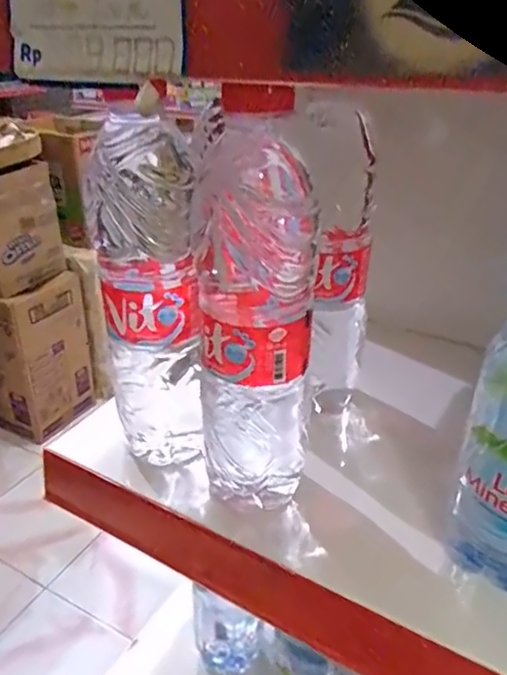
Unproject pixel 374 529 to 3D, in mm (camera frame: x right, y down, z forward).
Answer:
(68, 108, 319)

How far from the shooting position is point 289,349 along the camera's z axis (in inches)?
11.04

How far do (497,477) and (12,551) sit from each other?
3.896 ft

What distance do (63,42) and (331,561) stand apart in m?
0.277

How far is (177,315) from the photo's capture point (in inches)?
12.33

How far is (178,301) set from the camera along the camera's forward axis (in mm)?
310

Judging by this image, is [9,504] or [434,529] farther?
[9,504]

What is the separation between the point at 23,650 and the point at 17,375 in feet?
2.220

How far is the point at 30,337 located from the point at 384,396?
107.6cm

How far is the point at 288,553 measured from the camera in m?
0.307

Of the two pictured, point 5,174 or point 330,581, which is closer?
point 330,581

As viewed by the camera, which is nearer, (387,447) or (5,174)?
(387,447)

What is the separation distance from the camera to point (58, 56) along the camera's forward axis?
0.229 metres

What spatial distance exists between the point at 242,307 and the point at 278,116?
0.084m

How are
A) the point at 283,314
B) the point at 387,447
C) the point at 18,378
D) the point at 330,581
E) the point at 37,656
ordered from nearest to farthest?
the point at 283,314 < the point at 330,581 < the point at 387,447 < the point at 37,656 < the point at 18,378

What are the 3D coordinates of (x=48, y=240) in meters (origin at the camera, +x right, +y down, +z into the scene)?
(-0.512, -0.242, 1.397)

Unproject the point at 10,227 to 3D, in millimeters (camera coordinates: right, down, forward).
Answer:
(-563, -254, 1292)

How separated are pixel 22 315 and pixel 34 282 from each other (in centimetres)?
8.8

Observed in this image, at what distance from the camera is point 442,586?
29.7 centimetres

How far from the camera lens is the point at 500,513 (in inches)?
10.35

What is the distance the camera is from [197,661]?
1.754 feet

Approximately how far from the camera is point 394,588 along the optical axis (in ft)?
0.981

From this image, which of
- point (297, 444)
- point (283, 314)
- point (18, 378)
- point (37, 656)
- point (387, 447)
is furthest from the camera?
point (18, 378)
